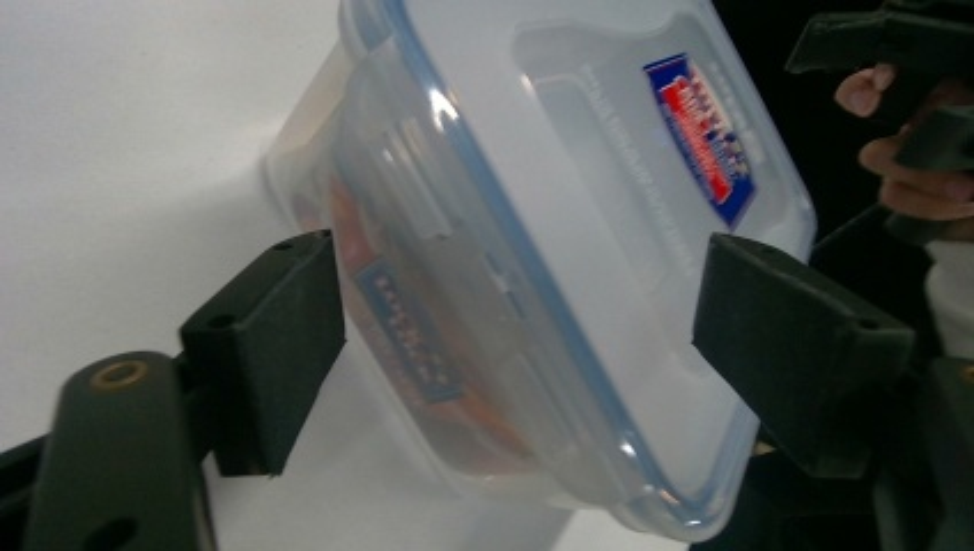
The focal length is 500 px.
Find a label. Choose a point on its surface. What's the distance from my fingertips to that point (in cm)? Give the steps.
Where the fingertips would meet: at (509, 254), depth: about 10.8 cm
Label: at (699, 120), depth: about 15.2 cm
Ahead = object depth - fingertip depth = 15.2 - 10.8 = 4.4 cm
Right of the fingertips: about 6.0 cm
Down from the fingertips: about -4.3 cm
Distance = sqrt(ahead^2 + right^2 + down^2) = sqrt(4.4^2 + 6.0^2 + (-4.3)^2) = 8.6 cm
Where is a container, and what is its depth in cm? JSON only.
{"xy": [538, 143], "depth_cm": 9.4}
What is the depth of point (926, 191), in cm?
25.9
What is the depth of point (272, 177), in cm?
12.9
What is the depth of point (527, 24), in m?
0.10
